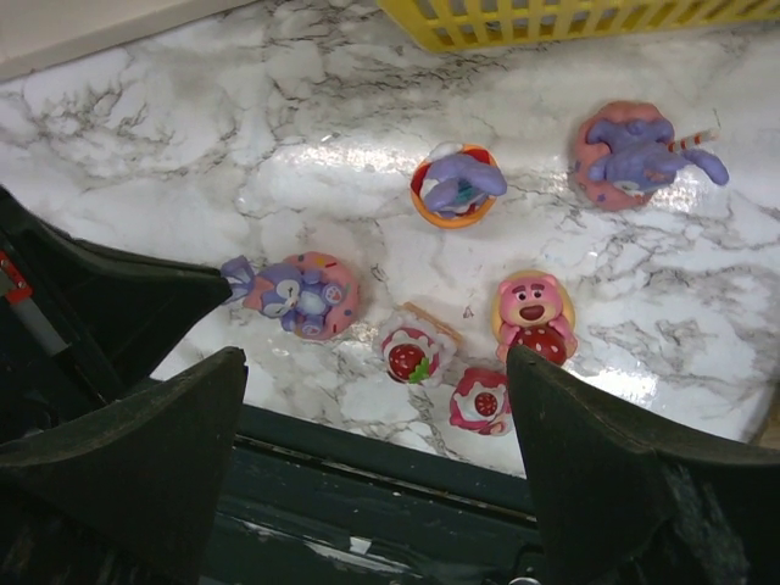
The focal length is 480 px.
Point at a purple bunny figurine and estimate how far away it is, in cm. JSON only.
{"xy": [458, 183], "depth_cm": 24.2}
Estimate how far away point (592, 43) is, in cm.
29.5
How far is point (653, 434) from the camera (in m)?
0.078
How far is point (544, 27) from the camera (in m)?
0.268
